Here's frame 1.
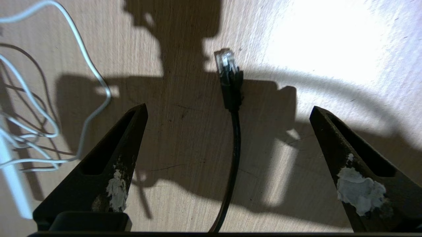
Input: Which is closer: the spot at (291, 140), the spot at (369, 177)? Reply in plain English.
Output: Of the spot at (291, 140) and the spot at (369, 177), the shallower in depth is the spot at (369, 177).
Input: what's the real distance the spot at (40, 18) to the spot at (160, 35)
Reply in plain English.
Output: The straight-line distance between the spot at (40, 18) and the spot at (160, 35) is 10.4 cm.
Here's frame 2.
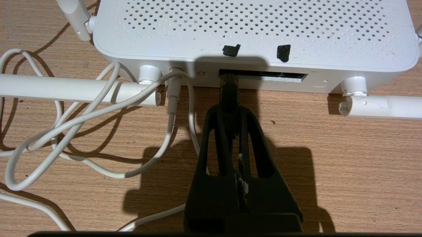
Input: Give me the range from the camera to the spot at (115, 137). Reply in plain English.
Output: The spot at (115, 137) sits 15.1 cm from the camera.
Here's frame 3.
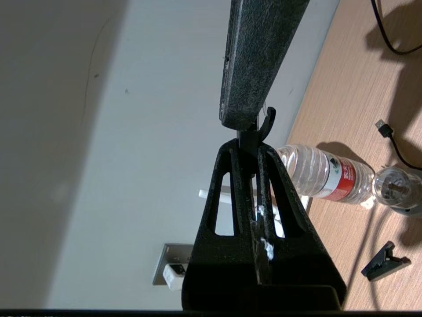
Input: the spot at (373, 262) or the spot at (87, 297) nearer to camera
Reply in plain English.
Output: Of the two, the spot at (373, 262) and the spot at (87, 297), the one nearest the camera is the spot at (373, 262).
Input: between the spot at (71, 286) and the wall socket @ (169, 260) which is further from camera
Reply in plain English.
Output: From the camera's viewpoint, the farther of the spot at (71, 286) and the wall socket @ (169, 260) is the wall socket @ (169, 260).
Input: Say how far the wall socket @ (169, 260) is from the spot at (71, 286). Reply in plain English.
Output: From the wall socket @ (169, 260) to the spot at (71, 286) it is 16.8 cm.
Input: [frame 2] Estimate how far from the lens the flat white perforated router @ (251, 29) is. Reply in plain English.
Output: As far as I can tell, the flat white perforated router @ (251, 29) is 13.3 cm from the camera.
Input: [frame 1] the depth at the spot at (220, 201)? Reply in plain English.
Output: The spot at (220, 201) sits 22.6 cm from the camera.
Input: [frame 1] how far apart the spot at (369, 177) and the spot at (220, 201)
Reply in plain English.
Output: Going straight from the spot at (369, 177) to the spot at (220, 201) covers 16.9 cm.
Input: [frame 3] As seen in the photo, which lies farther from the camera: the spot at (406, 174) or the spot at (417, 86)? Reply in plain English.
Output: Comparing how far the spot at (406, 174) and the spot at (417, 86) are from the camera, the farther is the spot at (417, 86).
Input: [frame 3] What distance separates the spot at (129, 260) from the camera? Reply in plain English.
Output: The photo places the spot at (129, 260) at a depth of 50.9 cm.
